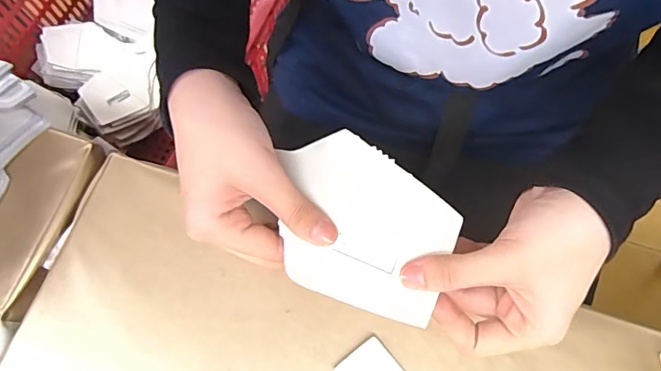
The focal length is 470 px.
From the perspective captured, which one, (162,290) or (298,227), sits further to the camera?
(162,290)

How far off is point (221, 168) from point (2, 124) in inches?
9.41

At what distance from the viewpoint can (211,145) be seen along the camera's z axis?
0.811ft

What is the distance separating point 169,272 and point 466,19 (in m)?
0.258

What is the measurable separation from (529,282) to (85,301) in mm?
291

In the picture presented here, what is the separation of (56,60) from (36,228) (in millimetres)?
527

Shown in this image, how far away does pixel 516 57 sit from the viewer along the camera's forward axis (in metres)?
0.280

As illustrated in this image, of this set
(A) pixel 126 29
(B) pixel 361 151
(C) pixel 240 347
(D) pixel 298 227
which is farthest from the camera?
(A) pixel 126 29

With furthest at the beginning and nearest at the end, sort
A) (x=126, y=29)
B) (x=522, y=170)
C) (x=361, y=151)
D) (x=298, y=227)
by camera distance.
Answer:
(x=126, y=29)
(x=522, y=170)
(x=361, y=151)
(x=298, y=227)

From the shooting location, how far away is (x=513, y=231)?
0.231 meters

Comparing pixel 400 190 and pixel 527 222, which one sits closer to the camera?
pixel 527 222

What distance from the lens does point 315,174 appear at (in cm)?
27.8

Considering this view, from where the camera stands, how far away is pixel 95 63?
0.779 metres

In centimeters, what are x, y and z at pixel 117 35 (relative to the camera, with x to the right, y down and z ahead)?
(-35.0, -24.5, 80.4)

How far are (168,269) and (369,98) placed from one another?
0.217 m

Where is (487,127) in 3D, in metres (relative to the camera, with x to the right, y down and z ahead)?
(0.128, -0.046, 0.385)

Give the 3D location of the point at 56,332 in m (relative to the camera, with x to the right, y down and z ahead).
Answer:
(-0.190, 0.103, 0.325)

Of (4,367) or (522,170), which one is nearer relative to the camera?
(4,367)

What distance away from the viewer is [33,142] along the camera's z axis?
14.76 inches

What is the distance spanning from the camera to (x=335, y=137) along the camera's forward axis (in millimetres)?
285

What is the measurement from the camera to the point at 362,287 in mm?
253

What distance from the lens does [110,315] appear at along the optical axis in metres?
0.324

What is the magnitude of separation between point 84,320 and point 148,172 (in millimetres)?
115
